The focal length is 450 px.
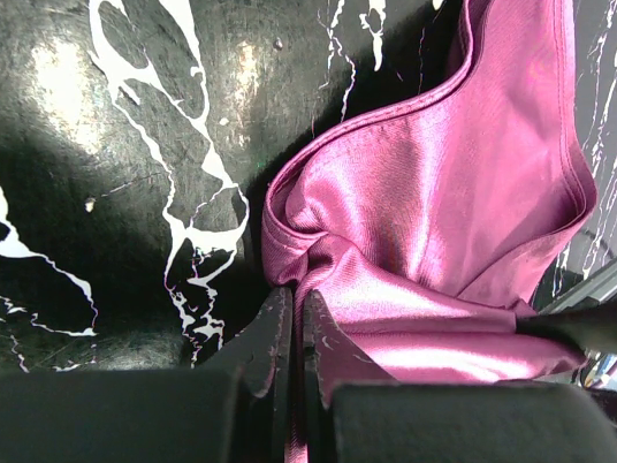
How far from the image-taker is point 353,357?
9.1cm

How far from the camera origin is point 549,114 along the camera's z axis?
0.759 ft

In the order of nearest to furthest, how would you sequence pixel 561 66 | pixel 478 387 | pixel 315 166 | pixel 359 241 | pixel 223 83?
pixel 478 387
pixel 223 83
pixel 315 166
pixel 359 241
pixel 561 66

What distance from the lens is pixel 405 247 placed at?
171 mm

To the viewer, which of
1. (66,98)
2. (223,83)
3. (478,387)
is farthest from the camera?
(223,83)

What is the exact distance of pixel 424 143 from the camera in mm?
157

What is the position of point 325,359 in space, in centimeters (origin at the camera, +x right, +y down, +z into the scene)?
(0.3, 2.6, 9.1)

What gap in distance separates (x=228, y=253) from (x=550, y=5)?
0.181m

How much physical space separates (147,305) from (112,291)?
11 mm

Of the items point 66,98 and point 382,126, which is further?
point 382,126

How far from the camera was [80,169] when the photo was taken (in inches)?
3.93

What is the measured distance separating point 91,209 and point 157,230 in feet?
0.057

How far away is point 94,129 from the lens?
9.9cm

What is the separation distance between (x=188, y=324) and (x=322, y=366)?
0.058 metres

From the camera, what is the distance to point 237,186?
0.419 feet

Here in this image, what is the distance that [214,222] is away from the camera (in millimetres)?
127

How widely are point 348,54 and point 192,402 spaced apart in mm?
123

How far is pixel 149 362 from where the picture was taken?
0.127m

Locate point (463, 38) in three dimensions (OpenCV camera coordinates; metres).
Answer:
(0.055, -0.069, 0.161)

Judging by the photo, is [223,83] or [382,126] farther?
[382,126]

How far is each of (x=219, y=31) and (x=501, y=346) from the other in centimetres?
18.4

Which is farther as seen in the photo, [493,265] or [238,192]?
[493,265]

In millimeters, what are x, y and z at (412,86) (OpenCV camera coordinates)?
(37, -52, 162)
